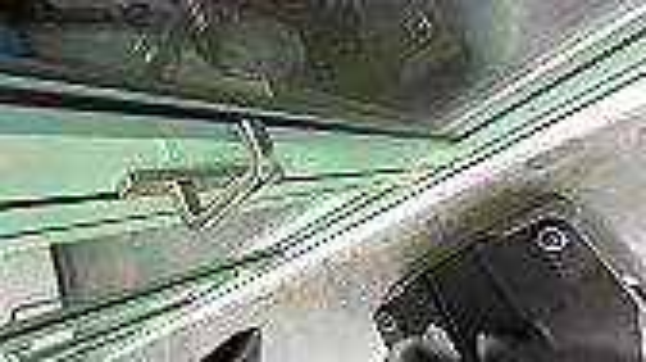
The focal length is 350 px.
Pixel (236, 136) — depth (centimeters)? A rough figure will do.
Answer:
From the viewpoint of this photo, pixel (236, 136) is 34 cm away.
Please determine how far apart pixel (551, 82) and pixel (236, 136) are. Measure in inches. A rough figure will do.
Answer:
Taking depth into account, pixel (551, 82) and pixel (236, 136) are 31 in apart.
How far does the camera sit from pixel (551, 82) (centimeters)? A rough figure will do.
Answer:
Measured from the camera, pixel (551, 82) is 80 cm away.
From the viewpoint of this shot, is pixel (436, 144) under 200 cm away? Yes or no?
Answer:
yes
